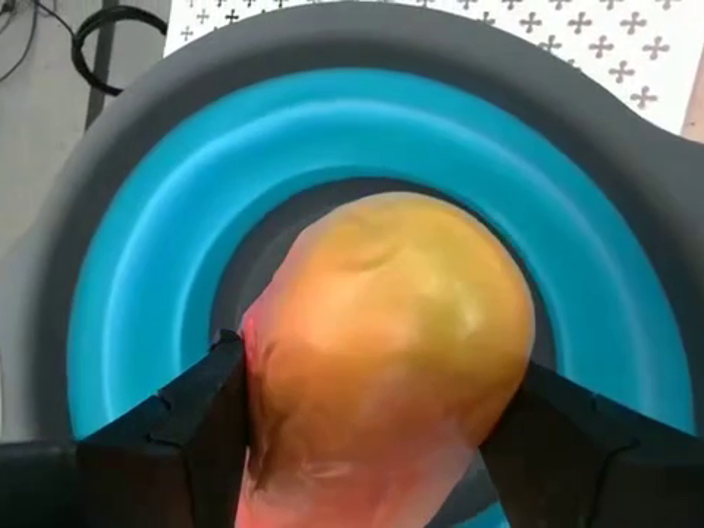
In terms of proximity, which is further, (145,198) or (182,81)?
(145,198)

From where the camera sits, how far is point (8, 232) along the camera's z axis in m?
1.660

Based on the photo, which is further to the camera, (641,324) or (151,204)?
(151,204)

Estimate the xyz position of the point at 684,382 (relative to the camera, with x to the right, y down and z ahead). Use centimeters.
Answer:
(6.9, 2.5, 10.3)

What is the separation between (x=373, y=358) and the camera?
72 mm

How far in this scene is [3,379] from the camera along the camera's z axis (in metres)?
0.150

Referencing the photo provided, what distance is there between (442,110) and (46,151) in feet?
6.135

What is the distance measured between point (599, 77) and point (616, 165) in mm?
92

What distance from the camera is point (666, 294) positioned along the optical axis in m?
0.101

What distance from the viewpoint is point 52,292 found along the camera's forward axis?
0.496 ft

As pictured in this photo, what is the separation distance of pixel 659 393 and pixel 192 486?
0.336ft

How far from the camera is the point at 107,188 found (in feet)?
0.483

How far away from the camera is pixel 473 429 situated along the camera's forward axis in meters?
0.082

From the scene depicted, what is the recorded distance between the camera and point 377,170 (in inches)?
6.20

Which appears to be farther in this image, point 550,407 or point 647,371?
point 647,371

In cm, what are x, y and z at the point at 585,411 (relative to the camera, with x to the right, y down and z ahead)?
(3.4, 2.2, 7.1)

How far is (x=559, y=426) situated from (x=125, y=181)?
0.139 metres

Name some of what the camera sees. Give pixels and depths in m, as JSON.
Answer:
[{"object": "teal bowl", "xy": [159, 264], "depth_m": 0.172}]
